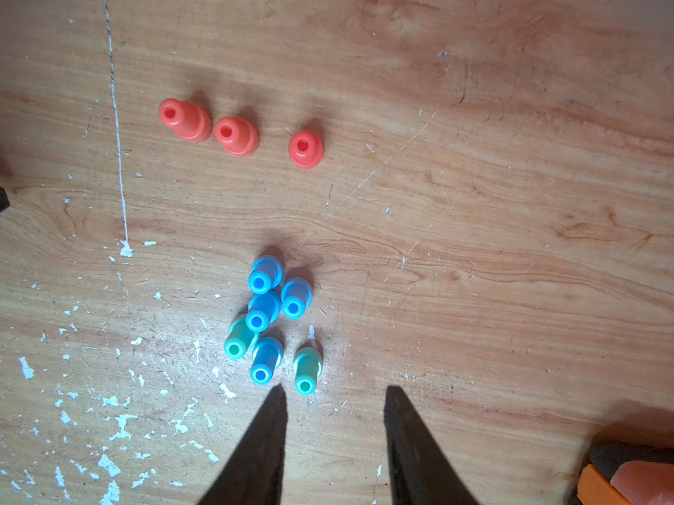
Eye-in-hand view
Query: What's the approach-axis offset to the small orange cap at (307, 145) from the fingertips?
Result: About 0.147 meters.
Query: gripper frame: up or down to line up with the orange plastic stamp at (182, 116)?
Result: Up.
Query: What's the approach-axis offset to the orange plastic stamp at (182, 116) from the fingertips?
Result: About 0.144 meters.
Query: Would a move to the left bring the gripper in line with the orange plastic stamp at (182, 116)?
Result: Yes.
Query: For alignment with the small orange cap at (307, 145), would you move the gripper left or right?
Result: Left.
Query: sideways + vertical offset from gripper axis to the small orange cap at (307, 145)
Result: 0.023 meters left / 0.052 meters up.
